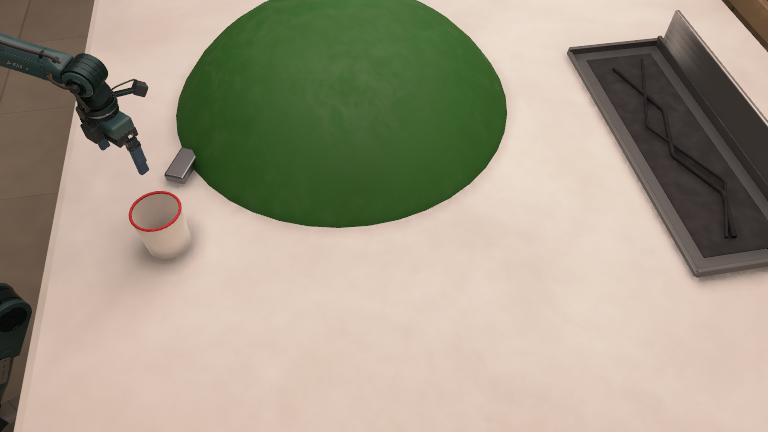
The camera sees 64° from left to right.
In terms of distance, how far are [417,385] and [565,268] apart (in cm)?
41.0

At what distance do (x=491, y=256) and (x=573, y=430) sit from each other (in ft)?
1.258

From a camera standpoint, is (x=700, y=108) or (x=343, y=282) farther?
(x=700, y=108)

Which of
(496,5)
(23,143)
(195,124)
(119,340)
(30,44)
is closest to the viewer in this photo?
(30,44)

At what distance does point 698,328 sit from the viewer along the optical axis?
3.990 feet

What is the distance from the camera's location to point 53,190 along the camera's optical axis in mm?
2407

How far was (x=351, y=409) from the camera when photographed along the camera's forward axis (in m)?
1.110

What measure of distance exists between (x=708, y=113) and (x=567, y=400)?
89.5cm

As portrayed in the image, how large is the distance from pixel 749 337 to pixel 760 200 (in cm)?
37.5

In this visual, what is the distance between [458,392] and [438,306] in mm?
181

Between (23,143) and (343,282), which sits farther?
(23,143)

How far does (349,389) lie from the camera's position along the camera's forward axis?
1133mm

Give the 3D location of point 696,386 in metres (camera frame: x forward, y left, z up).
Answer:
(1.143, -0.576, -0.314)

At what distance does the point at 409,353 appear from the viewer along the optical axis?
117.8 centimetres

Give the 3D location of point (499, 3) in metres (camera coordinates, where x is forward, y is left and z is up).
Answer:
(1.891, -0.352, 0.648)

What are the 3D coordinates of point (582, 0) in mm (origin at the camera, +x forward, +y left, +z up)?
(1905, -610, 663)

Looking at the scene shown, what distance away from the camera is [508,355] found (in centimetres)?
117.7

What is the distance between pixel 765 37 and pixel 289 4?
4.657 ft

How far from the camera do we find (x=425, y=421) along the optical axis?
1098mm

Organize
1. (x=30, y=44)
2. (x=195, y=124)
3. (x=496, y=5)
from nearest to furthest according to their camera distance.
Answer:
(x=30, y=44)
(x=195, y=124)
(x=496, y=5)

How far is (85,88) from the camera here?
109.5 cm

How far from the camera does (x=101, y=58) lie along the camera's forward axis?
5.613 ft

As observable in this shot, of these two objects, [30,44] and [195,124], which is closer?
[30,44]
